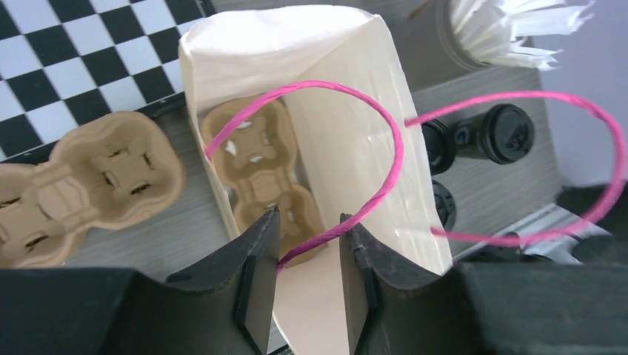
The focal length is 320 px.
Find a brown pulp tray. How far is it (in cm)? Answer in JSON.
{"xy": [109, 180], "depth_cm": 34.2}
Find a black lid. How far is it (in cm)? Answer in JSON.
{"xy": [446, 203], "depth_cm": 41.5}
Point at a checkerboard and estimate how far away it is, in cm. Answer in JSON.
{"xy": [90, 62], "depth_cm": 34.5}
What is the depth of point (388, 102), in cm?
21.3
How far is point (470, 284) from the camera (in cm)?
3.4
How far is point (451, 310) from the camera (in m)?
0.038
